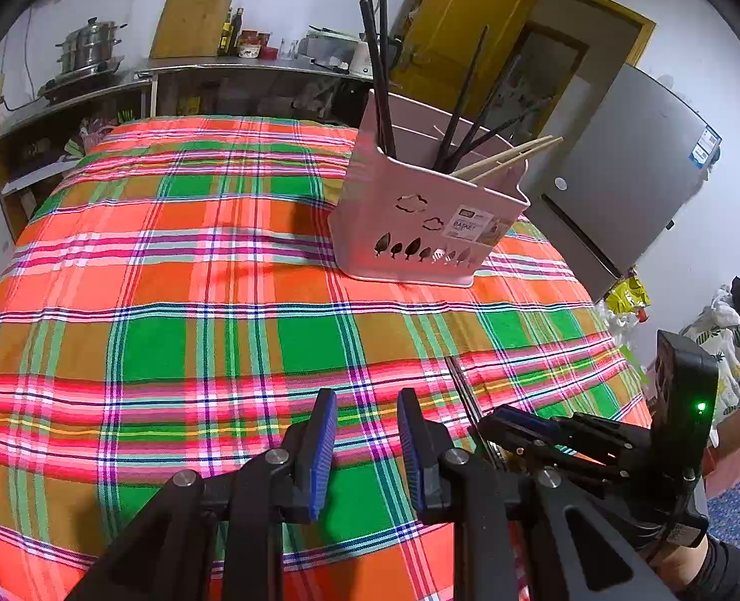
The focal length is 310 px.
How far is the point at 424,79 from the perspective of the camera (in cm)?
138.2

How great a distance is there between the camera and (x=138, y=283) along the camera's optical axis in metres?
0.180

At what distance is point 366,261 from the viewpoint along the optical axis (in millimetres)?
258

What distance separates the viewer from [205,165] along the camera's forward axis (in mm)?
295

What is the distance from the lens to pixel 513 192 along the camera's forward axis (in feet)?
0.850

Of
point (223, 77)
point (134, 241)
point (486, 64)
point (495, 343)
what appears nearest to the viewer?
point (134, 241)

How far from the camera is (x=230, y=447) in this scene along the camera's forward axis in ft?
0.468

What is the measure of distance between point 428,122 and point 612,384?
14.67 inches

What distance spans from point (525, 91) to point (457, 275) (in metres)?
4.191

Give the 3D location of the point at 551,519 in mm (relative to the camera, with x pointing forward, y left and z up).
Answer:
(47, -41, -48)

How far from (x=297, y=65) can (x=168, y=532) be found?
1504mm

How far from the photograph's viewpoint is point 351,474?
0.157 m

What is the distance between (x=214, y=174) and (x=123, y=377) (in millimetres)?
238

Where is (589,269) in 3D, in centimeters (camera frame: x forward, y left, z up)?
(101.0, -87.7, 13.7)

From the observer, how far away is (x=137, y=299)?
0.565 feet

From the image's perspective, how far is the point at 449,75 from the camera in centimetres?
142.7

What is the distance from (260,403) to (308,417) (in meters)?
0.030

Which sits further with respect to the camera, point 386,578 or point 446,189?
point 446,189

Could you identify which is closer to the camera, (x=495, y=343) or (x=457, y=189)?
(x=457, y=189)

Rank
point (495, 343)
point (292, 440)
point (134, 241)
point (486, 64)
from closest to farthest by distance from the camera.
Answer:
point (292, 440) < point (134, 241) < point (495, 343) < point (486, 64)

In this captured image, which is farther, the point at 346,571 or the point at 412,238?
the point at 412,238

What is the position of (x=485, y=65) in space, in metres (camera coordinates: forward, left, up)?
(1.451, -0.729, 1.524)

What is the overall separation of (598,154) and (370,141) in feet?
3.901
